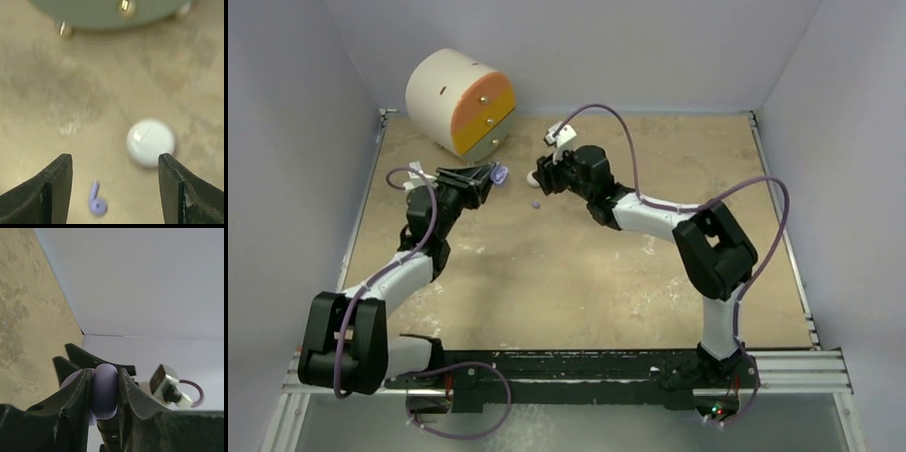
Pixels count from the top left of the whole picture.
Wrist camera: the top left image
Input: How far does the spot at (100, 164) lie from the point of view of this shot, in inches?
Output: 11.7 in.
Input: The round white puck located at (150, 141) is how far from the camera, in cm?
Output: 28.5 cm.
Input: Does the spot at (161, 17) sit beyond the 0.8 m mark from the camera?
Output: Nope.
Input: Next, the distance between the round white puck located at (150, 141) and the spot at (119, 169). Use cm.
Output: 4.3 cm.
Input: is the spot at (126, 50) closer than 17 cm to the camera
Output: Nope.
